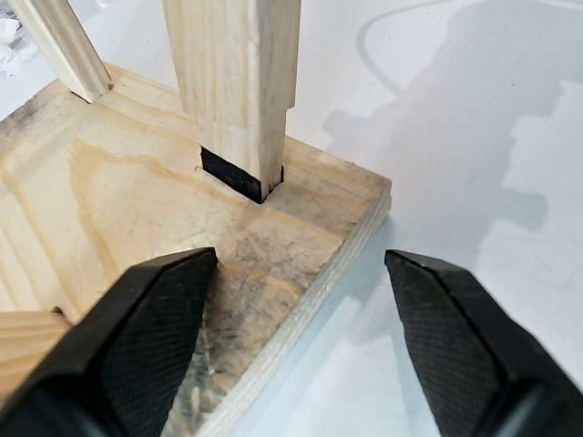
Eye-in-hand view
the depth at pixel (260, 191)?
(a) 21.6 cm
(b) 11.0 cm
b
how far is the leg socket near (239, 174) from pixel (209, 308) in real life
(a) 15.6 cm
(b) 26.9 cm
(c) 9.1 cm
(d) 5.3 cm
d
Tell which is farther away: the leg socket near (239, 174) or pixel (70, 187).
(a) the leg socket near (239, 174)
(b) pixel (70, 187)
b
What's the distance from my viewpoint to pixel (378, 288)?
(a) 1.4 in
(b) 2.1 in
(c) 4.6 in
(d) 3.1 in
c
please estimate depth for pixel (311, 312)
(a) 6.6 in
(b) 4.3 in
b
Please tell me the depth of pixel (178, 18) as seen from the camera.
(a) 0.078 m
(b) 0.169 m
a
